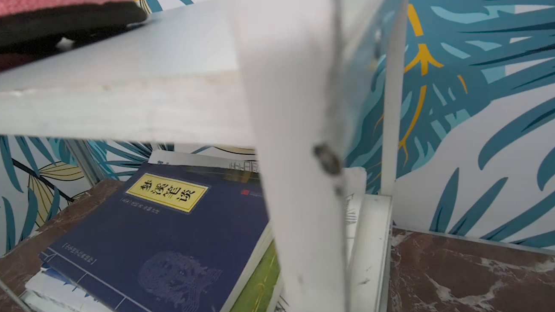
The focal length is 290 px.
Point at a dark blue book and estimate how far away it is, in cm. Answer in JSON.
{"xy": [162, 255], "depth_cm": 21.6}
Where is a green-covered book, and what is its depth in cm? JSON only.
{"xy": [257, 300], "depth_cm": 18.2}
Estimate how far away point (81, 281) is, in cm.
21.5
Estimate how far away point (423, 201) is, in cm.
45.1
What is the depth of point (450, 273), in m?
0.39
